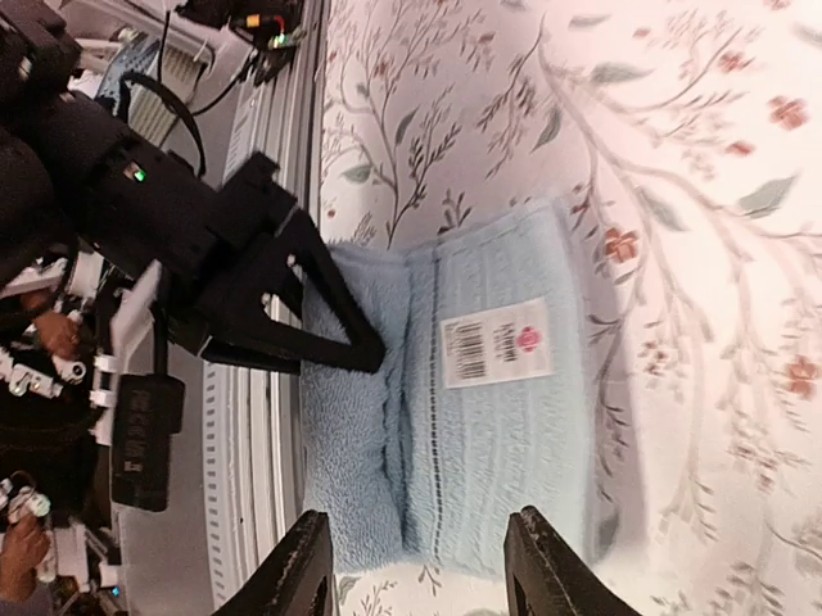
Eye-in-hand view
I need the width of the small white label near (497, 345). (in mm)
32mm.

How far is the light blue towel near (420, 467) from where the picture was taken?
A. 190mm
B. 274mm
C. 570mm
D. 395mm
A.

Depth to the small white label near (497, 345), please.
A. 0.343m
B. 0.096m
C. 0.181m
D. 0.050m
C.

